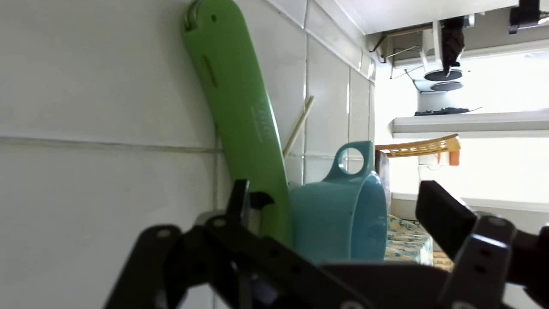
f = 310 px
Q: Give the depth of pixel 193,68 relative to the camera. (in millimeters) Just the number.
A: 173
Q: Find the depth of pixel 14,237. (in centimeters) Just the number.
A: 10.7
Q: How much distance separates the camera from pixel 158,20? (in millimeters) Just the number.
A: 154
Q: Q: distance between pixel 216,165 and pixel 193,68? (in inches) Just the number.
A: 2.2
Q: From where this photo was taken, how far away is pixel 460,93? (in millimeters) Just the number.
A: 4839
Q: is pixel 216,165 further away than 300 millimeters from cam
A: no
